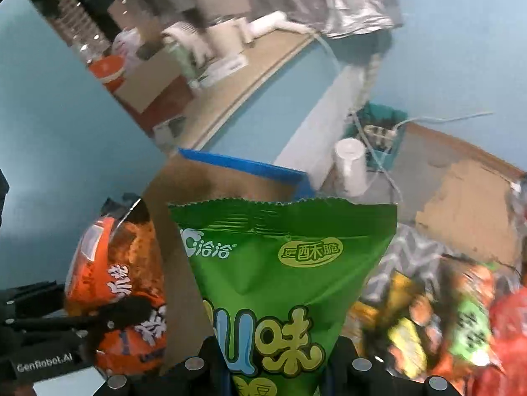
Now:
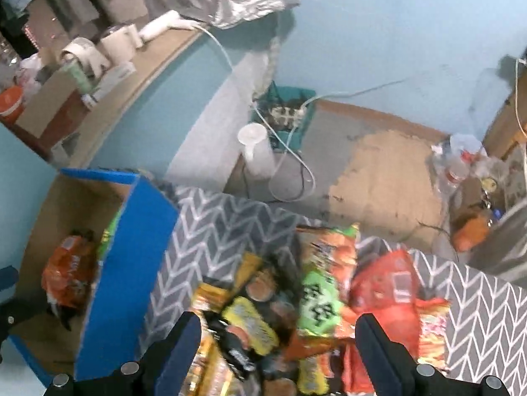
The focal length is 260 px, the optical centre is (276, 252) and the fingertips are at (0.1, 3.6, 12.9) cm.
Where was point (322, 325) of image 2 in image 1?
[474, 351]
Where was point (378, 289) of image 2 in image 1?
[510, 322]
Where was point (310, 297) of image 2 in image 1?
[465, 324]
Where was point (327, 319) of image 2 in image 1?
[479, 346]
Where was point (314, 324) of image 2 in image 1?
[466, 350]
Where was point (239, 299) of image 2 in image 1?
[403, 321]
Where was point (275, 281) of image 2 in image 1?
[430, 305]
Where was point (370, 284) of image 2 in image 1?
[504, 317]
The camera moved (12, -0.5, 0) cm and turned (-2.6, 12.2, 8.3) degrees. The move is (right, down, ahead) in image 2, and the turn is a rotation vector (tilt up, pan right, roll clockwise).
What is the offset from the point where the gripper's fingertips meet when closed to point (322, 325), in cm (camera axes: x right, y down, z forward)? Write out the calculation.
In image 1: (474, 351)
Lens distortion: too large to triangulate
Estimated depth: about 23.1 cm
Right of the camera: about 4.3 cm
Down from the camera: about 6.7 cm
From the fingertips = (right, down, depth) - fingertips = (4.3, 6.7, 23.1) - (0.1, 3.6, 12.9) = (4.2, 3.1, 10.2) cm
If I closed now, would that point be between the fingertips? no
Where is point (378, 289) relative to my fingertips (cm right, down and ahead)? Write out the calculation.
In image 1: (510, 322)
Lens distortion: too large to triangulate
Estimated depth: about 24.6 cm
Right of the camera: about 10.3 cm
Down from the camera: about 3.7 cm
From the fingertips = (right, down, depth) - fingertips = (10.3, 3.7, 24.6) - (0.1, 3.6, 12.9) = (10.2, 0.1, 11.7) cm
If I closed now, would that point be between the fingertips? no
